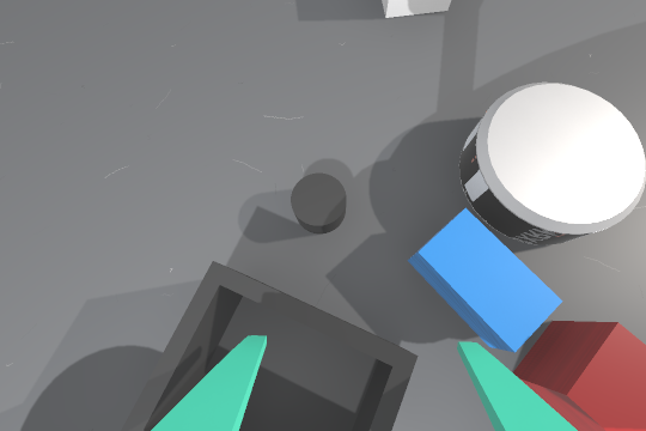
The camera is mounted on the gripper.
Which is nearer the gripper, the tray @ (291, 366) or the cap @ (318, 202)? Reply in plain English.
Given the cap @ (318, 202) and the tray @ (291, 366), the closer one to the gripper is the tray.

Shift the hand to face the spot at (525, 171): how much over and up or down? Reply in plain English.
The horizontal and vertical correction to target the spot at (525, 171) is 82 mm right and 63 mm up.

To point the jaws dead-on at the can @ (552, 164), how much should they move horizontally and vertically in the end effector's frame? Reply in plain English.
In the wrist camera view, aligning the jaws with the can @ (552, 164) takes a move of 95 mm right and 66 mm up.

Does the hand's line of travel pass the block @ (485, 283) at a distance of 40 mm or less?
no

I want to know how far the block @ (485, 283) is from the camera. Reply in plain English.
The estimated depth of the block @ (485, 283) from the camera is 162 mm.

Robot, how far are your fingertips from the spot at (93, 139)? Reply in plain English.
From the end effector fingertips to the spot at (93, 139) it is 205 mm.

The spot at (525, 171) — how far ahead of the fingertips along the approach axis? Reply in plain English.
Depth-wise, along the approach, the spot at (525, 171) lies in front of the fingers by 49 mm.

